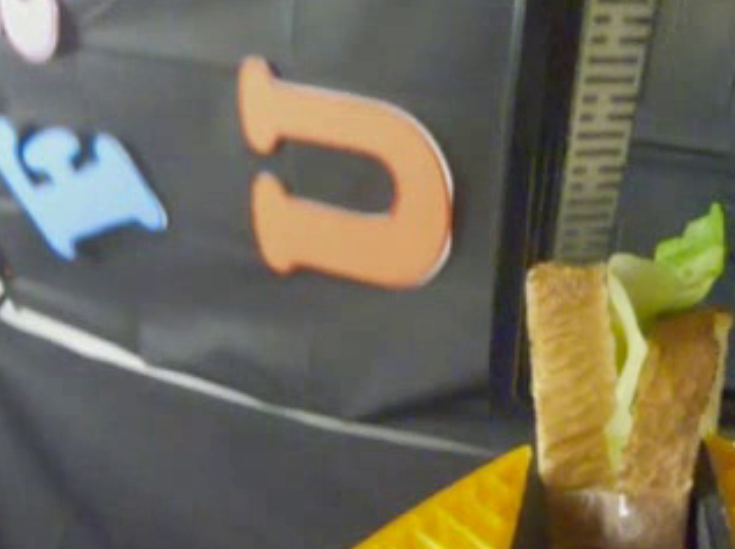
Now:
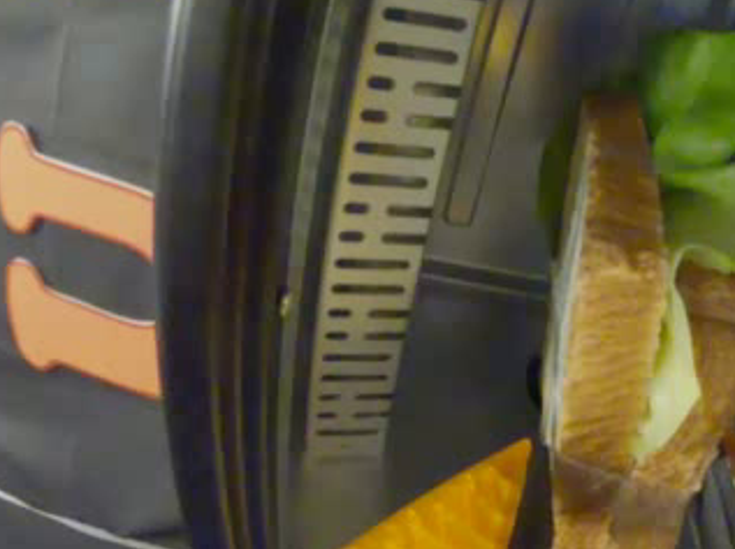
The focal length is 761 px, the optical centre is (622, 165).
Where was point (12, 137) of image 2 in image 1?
[253, 70]
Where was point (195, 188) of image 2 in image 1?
[525, 94]
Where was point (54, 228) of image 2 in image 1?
[296, 144]
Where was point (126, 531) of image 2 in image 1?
[354, 416]
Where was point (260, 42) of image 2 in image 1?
[557, 22]
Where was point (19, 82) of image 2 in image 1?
[254, 25]
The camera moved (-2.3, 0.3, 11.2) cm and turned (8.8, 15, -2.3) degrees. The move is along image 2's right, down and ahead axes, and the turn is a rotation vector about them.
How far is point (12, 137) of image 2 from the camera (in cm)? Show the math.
Match in image 1: (253, 70)
Lens distortion: too large to triangulate
Estimated depth ≈ 61.7 cm
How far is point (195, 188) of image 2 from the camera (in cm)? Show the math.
Match in image 1: (525, 94)
Lens distortion: too large to triangulate
Estimated depth ≈ 10.4 cm
